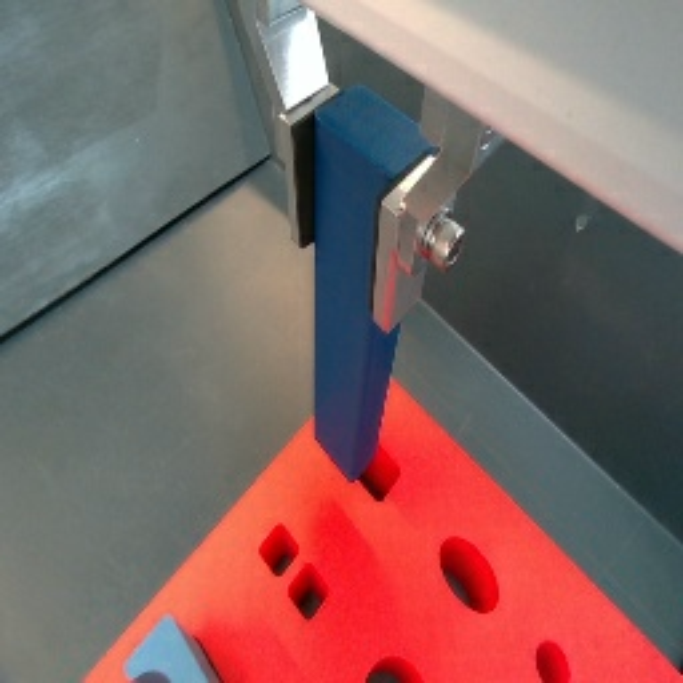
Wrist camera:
**Question:** Depth of the board at pixel (x=404, y=574) from the viewer? A rough figure will do.
**Answer:** 10 inches

**Question:** Does the gap between the lens and the spot at (x=174, y=300) exceed 8 inches? Answer yes or no.
**Answer:** yes

**Question:** Work out which of the spot at (x=577, y=329) and the spot at (x=369, y=393) is closer to the camera.
**Answer:** the spot at (x=369, y=393)

**Question:** camera to the spot at (x=500, y=201) distance pls
A rough figure will do.
**Answer:** 13 inches

**Question:** Camera-to-spot at (x=614, y=500) range? A rough figure will do.
**Answer:** 13 inches

**Question:** Give me the range from the camera to the spot at (x=428, y=510). A rough figure will do.
**Answer:** 10 inches

**Question:** From the camera, how far is the spot at (x=652, y=161)? A rough figure will do.
**Answer:** 2 inches

